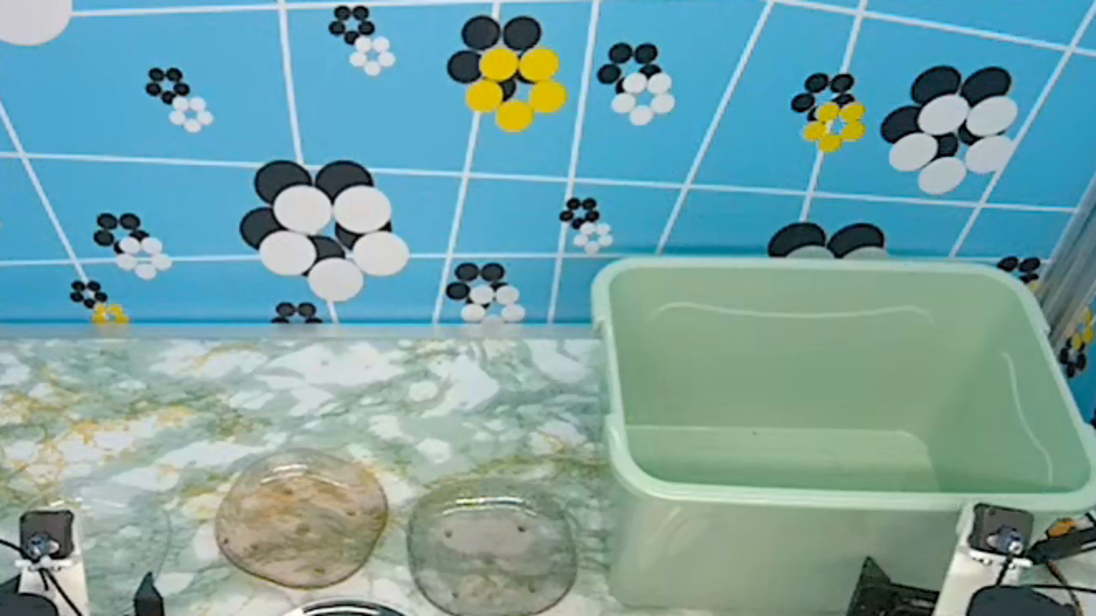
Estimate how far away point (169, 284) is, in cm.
122.3
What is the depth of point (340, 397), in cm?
117.6
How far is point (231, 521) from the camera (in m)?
1.072
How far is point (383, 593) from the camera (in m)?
1.040
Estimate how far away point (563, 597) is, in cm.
101.6
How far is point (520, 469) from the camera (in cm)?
112.3
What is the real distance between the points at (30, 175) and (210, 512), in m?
0.361
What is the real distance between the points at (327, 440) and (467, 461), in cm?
13.4
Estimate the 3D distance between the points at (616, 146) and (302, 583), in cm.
48.8
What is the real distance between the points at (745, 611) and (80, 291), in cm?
71.5
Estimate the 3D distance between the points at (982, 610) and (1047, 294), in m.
0.625
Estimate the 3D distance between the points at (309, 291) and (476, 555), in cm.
34.8
